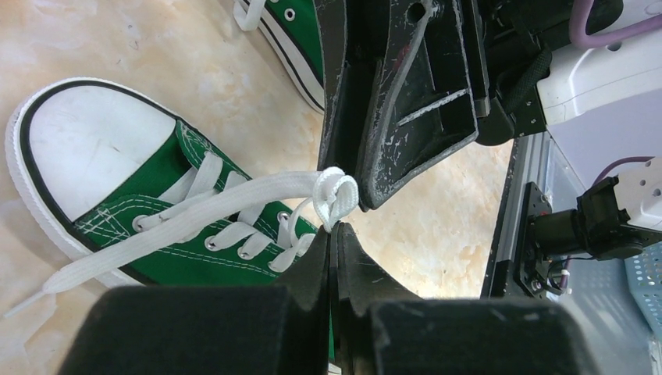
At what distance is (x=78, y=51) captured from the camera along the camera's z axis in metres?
0.20

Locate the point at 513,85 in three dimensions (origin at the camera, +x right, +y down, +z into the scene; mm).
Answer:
(128, -74, 243)

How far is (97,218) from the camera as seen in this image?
0.15 m

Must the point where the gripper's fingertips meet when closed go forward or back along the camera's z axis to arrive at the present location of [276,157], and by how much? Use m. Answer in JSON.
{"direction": "forward", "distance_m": 0.119}

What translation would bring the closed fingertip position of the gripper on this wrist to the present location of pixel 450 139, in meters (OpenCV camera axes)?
(0.055, -0.043, 0.015)

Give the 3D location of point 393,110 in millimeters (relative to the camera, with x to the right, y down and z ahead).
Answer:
(23, -31, 137)

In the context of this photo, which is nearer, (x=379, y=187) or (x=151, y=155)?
(x=379, y=187)

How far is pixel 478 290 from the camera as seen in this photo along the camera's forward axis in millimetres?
392

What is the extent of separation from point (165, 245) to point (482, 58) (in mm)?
177

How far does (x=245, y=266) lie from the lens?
0.585 ft

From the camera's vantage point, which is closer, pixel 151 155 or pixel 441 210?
pixel 151 155

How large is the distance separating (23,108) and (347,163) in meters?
0.15

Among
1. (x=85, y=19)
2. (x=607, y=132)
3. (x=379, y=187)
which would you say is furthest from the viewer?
(x=607, y=132)

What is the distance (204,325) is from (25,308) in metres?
0.19

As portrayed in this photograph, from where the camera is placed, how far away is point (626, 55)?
0.720 ft

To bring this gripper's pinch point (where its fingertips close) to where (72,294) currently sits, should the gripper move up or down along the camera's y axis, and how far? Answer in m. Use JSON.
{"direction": "down", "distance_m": 0.034}

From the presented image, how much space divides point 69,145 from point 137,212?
0.04m

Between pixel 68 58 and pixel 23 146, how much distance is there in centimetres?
7.6

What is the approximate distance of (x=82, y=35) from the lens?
204 millimetres

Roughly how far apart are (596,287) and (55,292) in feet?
2.65

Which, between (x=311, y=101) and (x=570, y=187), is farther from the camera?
(x=570, y=187)

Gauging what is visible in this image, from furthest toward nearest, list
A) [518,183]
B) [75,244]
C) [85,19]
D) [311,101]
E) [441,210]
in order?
1. [518,183]
2. [441,210]
3. [311,101]
4. [85,19]
5. [75,244]

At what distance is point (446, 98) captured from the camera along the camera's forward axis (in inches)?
6.24

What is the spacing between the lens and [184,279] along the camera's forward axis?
0.17 m

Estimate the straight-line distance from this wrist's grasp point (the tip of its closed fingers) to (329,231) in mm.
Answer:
18

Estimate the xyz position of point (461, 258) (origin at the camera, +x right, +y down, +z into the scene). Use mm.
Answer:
(145, 82, 389)

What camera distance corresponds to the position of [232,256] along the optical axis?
0.18 m
